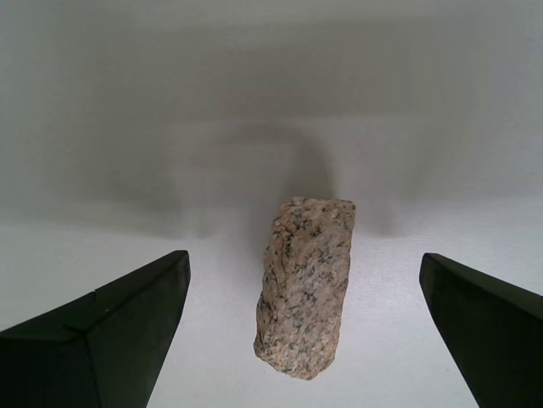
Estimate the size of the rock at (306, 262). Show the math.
Real span ≈ 5.4 cm
Edges: (290, 375), (316, 198)
Span in pixels = √((316 - 290)² + (375 - 198)²) = 179 px
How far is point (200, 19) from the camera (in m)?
0.10
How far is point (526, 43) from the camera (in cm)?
10.5
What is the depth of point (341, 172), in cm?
11.6
